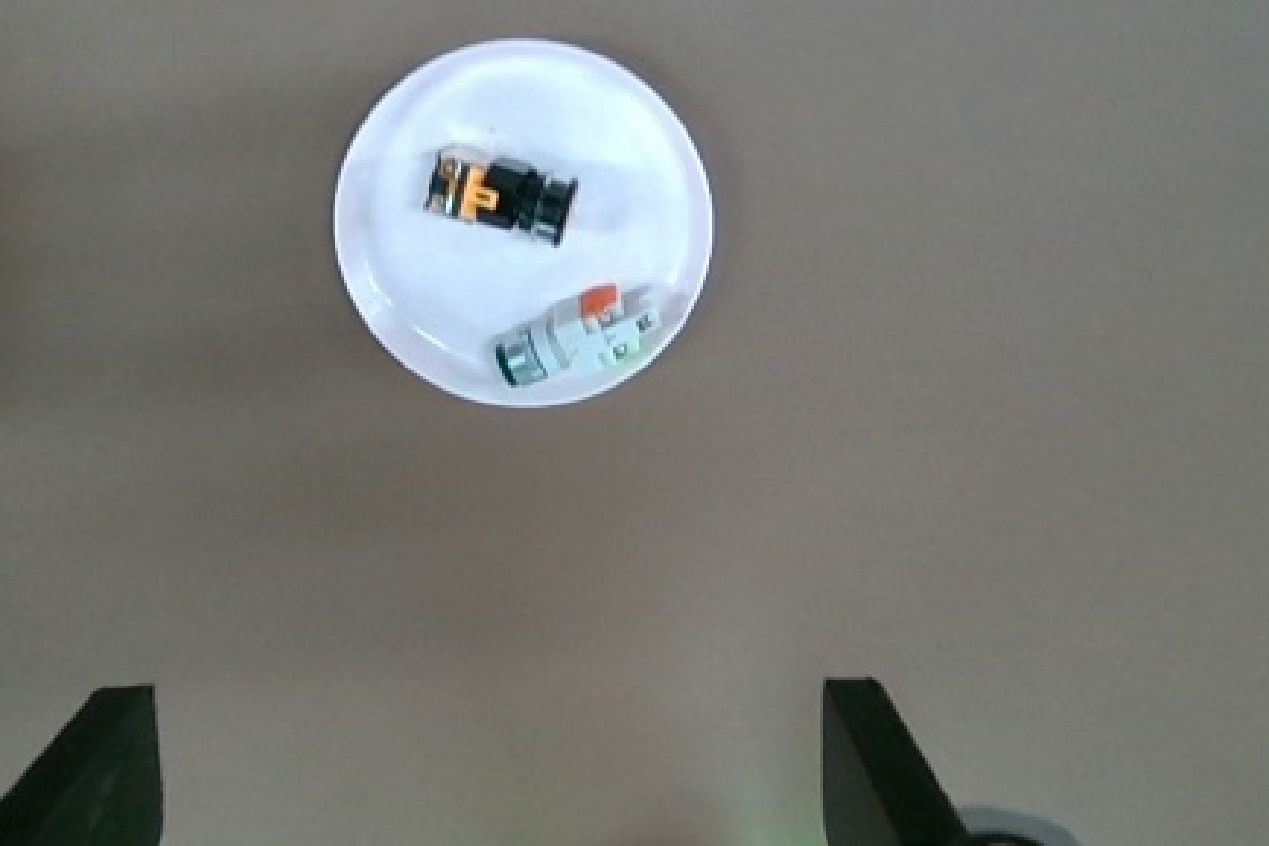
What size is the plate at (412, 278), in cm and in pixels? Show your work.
Physical span ≈ 18.6 cm
Edges: (390, 90), (659, 358)
Span in pixels = √((659 − 390)² + (358 − 90)²) = 380 px
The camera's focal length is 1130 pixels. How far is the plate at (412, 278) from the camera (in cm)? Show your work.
Distance from the camera = focal length × physical span ÷ span in pixels = 1130 × 18.6 ÷ 380 = 55.3 cm
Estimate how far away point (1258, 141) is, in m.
0.55
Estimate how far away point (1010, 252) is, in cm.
56.8
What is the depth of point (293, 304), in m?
0.58
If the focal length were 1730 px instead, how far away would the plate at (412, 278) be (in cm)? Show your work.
Distance from the camera = focal length × physical span ÷ span in pixels = 1730 × 18.6 ÷ 380 = 84.7 cm
